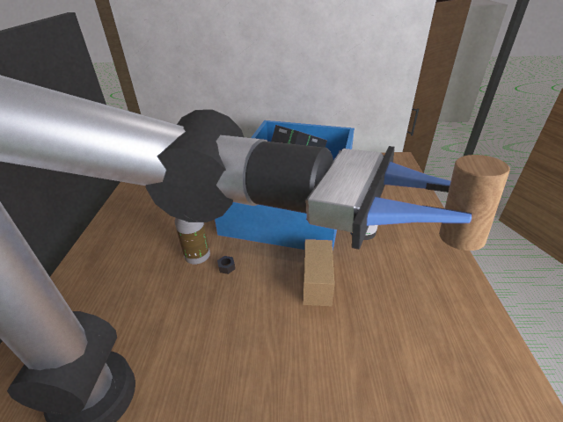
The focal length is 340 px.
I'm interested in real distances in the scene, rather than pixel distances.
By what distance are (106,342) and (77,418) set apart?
10.2cm

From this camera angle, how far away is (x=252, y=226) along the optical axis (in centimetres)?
72.0

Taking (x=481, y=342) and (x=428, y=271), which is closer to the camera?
(x=481, y=342)

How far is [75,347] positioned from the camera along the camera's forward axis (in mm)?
392

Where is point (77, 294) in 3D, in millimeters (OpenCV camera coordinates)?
(-385, 159, 637)

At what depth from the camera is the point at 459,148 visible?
2540mm

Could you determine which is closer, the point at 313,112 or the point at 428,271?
the point at 428,271

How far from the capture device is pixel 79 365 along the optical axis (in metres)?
0.397

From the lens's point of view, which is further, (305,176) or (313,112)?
(313,112)

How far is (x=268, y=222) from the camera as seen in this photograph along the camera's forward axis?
2.302 ft

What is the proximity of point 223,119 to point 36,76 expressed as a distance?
0.625 metres

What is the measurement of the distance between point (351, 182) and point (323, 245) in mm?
383

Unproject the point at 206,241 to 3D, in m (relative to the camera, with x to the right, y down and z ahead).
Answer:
(-0.153, 0.062, 0.686)

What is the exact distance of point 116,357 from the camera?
1.638 ft

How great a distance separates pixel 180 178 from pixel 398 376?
1.420ft

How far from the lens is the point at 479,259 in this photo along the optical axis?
1.627m

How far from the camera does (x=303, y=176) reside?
275mm
